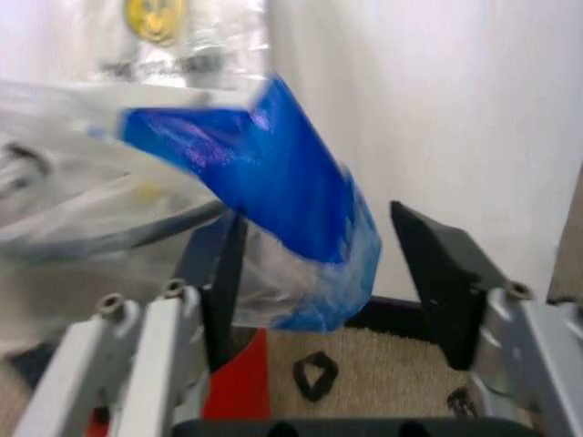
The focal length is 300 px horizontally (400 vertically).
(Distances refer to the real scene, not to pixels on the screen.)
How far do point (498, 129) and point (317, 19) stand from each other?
0.22 metres

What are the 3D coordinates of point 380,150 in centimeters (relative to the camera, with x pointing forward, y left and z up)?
(36.0, -11.5, 6.5)

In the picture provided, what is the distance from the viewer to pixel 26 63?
0.46 m

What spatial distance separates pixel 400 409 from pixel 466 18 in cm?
33.5

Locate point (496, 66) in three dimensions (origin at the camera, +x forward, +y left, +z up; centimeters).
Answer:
(30.4, -22.2, 12.2)

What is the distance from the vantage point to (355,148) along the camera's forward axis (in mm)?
368

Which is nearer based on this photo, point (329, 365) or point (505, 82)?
point (505, 82)

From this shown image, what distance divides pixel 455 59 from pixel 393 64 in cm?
6.3

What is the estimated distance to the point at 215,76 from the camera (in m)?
0.31

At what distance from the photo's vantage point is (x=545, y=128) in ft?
1.02

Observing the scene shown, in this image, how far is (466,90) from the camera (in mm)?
318

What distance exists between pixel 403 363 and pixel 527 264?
17.8 centimetres

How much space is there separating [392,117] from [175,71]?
24.8cm

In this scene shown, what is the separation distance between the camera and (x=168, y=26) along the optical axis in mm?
311

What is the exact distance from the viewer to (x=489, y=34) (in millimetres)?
298

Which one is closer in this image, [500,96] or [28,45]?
[500,96]

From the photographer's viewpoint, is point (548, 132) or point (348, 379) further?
point (348, 379)

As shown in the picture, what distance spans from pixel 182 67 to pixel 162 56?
2.7 cm

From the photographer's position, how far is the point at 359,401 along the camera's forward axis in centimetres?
36.6

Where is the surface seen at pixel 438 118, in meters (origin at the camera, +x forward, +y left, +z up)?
(0.333, -0.174, 0.088)

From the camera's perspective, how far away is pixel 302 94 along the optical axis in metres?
0.36
